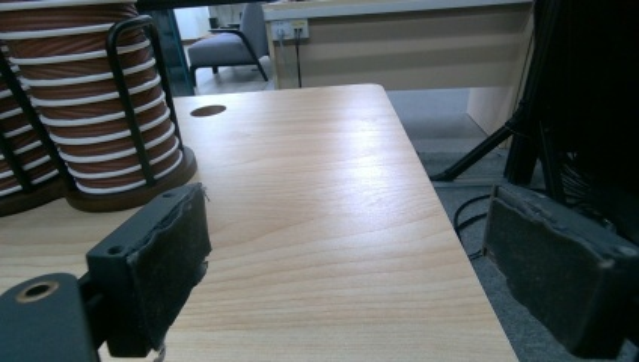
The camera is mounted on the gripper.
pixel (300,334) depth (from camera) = 15.0 cm.
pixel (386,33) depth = 148.5 cm.
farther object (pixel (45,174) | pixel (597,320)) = Pixel (45,174).
